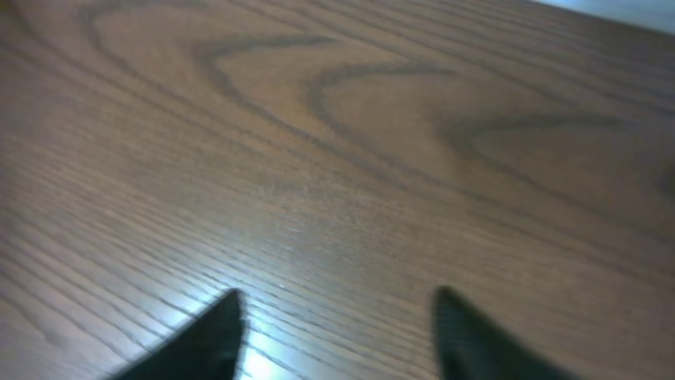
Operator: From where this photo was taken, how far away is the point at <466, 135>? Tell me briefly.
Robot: It's about 23.3 centimetres away.
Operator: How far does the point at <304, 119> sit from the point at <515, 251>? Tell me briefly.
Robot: I get 16.9 centimetres.
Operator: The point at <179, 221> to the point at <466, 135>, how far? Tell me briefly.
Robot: approx 21.5 centimetres
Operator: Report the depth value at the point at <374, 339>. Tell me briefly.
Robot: Roughly 23.0 centimetres from the viewpoint.
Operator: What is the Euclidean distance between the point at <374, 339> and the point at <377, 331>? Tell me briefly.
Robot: It comes to 0.5 centimetres.
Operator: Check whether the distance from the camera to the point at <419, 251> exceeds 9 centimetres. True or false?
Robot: True
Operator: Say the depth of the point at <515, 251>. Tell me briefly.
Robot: 22.3 centimetres from the camera.
